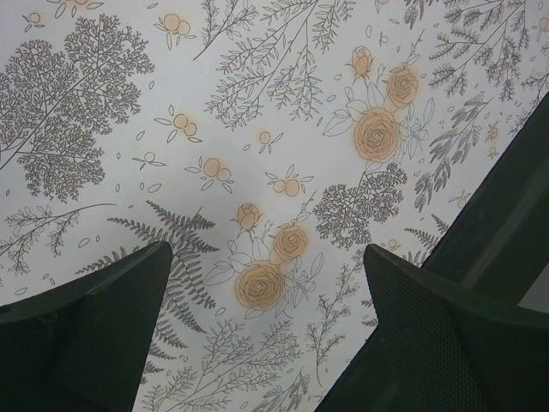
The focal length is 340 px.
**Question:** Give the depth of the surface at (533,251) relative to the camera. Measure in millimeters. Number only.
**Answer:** 322

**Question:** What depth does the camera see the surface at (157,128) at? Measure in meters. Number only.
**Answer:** 0.221

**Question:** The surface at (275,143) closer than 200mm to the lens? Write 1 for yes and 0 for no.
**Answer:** 0

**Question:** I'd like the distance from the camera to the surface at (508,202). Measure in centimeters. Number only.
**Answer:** 30.3

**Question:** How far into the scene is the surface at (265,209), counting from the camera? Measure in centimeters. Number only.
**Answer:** 24.9

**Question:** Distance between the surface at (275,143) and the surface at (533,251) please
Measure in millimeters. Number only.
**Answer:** 279

